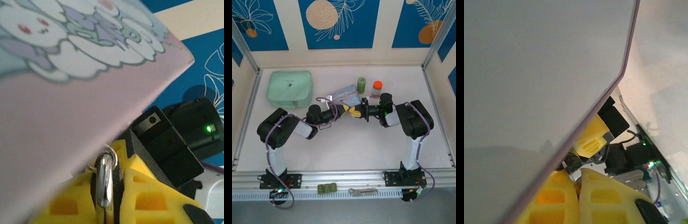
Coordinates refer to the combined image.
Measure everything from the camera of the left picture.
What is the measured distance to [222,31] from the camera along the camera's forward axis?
0.635 m

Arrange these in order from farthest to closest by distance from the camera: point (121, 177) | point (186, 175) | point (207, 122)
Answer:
point (207, 122) → point (186, 175) → point (121, 177)

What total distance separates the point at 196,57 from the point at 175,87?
0.380ft

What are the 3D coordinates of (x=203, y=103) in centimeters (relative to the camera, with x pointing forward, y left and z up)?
(24.6, -11.2, 1.0)

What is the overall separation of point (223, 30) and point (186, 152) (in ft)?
2.022

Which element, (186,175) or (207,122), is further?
(207,122)

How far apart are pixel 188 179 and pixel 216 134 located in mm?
88

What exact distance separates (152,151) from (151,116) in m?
0.032

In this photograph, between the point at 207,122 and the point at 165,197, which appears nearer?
the point at 165,197

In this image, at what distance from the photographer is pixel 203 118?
23.7cm

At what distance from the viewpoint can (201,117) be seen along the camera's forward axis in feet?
0.780

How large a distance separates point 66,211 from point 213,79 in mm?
683

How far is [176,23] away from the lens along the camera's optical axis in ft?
2.115

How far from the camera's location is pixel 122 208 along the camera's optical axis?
2.56 inches

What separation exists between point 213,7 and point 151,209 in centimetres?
73.1

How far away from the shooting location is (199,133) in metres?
0.235

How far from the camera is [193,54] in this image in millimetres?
648

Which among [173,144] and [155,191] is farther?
[173,144]

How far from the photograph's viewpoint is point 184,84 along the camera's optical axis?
2.139ft

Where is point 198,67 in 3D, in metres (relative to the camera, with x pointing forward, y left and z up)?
(0.648, -0.277, 0.143)

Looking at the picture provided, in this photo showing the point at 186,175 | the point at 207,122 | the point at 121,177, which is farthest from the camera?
the point at 207,122

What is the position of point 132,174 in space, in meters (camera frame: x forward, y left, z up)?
(0.088, -0.009, -0.027)

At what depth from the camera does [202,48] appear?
0.644 metres
